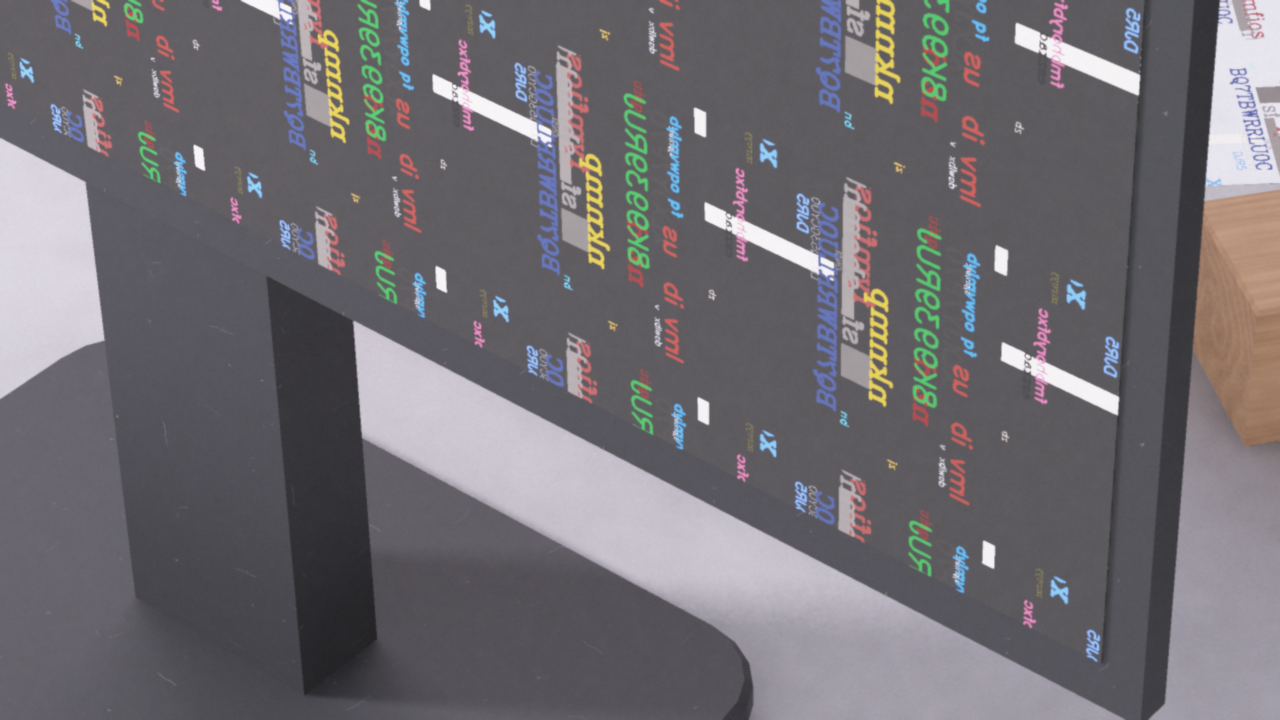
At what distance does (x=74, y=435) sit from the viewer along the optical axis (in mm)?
1065

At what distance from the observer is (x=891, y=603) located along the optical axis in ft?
3.363

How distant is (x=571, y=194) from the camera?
0.814 meters

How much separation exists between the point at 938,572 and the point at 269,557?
220mm

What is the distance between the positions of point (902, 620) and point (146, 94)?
0.789 ft

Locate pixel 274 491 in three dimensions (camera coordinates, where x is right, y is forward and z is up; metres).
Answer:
(-0.081, 0.953, -0.029)

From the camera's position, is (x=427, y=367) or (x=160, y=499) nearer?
(x=160, y=499)

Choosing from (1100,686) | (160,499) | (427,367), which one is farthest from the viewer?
(427,367)

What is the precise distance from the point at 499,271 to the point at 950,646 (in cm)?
21.6

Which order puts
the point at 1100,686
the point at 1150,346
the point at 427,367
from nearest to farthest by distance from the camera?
the point at 1150,346
the point at 1100,686
the point at 427,367

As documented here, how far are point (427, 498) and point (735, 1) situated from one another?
0.311 metres

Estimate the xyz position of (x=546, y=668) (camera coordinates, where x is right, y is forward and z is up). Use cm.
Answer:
(-2.2, 99.4, -7.2)

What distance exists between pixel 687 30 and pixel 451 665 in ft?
0.876

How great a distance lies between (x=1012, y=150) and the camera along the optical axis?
2.391ft

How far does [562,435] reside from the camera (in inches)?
42.41

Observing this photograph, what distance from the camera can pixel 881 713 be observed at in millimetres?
995

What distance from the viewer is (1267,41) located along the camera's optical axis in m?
1.210

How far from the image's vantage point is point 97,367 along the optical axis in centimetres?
108.6

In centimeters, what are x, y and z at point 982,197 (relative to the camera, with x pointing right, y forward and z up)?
(5.9, 74.0, 2.8)

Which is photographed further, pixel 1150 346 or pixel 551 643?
pixel 551 643

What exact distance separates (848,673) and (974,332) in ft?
0.852

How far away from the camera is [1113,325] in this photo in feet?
2.408

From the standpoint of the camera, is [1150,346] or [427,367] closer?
[1150,346]
